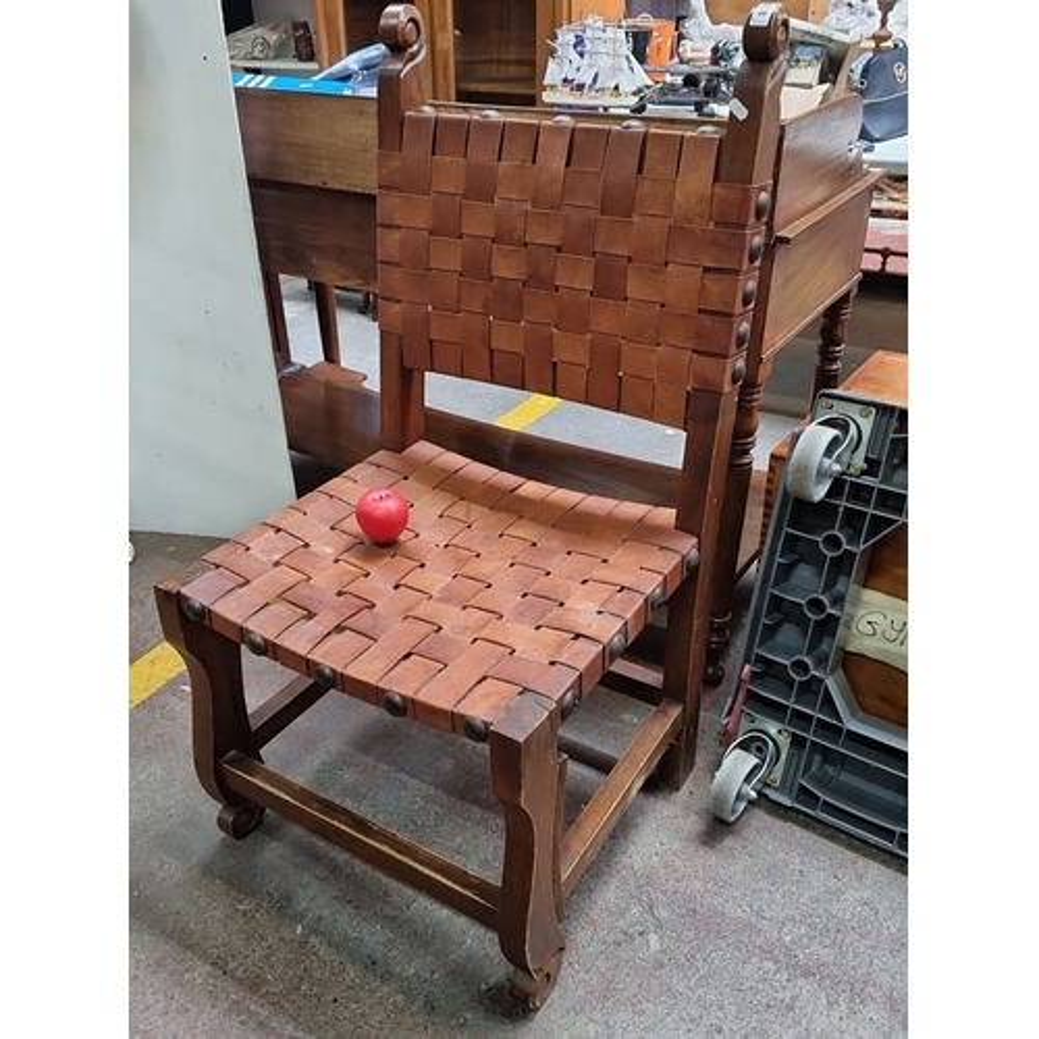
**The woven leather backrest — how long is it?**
Roughly 46 centimetres.

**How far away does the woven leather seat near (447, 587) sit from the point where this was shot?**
Estimated at 173 centimetres.

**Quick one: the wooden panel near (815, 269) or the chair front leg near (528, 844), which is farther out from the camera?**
I'd go with the wooden panel.

